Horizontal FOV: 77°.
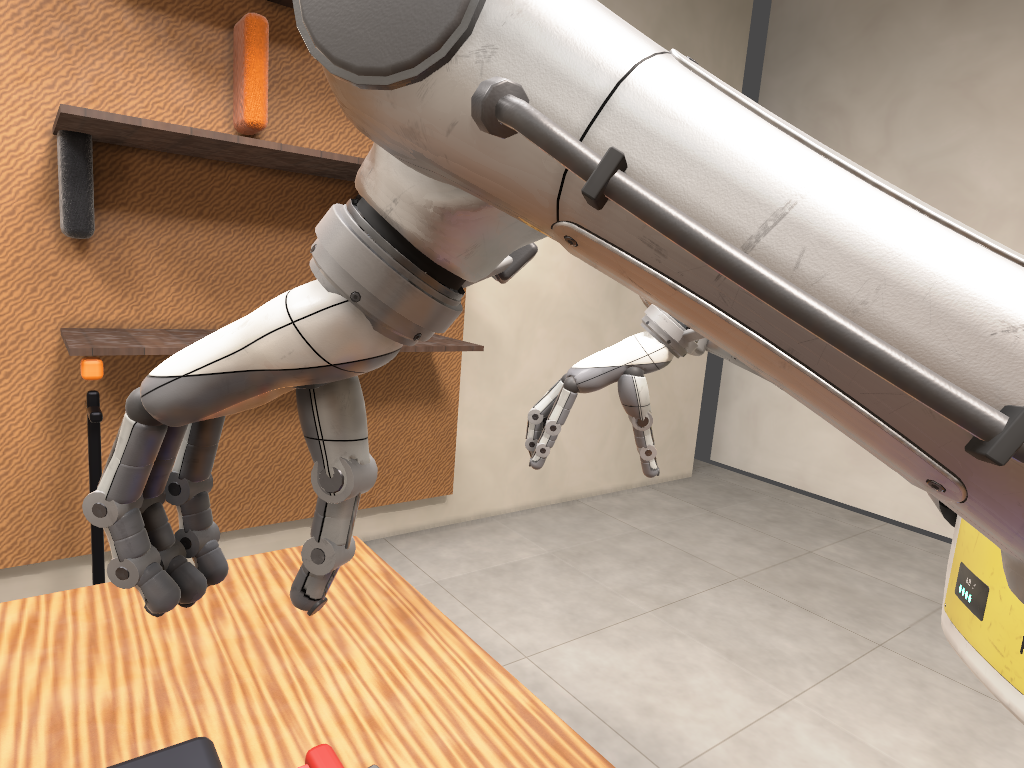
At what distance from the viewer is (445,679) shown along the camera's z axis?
820 millimetres

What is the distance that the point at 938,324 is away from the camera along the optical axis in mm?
131

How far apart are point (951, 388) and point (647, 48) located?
98 mm

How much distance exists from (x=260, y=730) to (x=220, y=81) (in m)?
2.15

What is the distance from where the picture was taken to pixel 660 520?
3499 millimetres

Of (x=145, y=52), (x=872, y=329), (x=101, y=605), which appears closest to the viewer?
(x=872, y=329)

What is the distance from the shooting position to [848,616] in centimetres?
260.5

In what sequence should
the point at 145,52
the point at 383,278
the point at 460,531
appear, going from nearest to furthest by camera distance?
the point at 383,278 < the point at 145,52 < the point at 460,531

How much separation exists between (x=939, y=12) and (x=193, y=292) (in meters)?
4.03

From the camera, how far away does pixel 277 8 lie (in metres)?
2.24

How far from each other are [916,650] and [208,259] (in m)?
2.92

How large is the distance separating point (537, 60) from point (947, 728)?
249.9 centimetres

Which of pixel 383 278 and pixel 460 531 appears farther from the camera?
pixel 460 531

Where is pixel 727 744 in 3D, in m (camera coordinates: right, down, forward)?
(0.603, 1.010, 1.817)

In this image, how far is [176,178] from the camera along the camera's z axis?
2154mm

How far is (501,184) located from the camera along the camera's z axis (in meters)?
0.16

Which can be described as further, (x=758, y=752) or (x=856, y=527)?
(x=856, y=527)

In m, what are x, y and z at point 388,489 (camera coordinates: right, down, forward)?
(-0.543, 0.464, 2.855)

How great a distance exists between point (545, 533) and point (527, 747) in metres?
2.51

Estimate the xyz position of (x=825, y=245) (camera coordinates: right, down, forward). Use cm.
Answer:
(6.6, -2.9, 13.7)

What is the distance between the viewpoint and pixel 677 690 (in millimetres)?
2042

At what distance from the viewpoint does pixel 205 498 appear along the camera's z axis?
0.32 m

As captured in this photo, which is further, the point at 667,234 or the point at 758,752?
the point at 758,752
